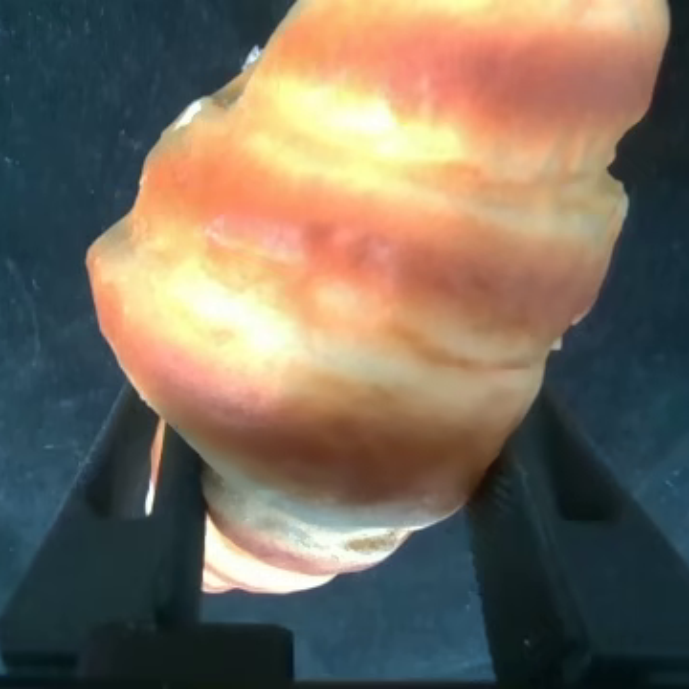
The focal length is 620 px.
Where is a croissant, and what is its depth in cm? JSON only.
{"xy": [347, 266], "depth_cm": 6.8}
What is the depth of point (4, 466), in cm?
15.9
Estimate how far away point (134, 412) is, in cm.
9.3
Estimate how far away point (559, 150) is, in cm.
6.8
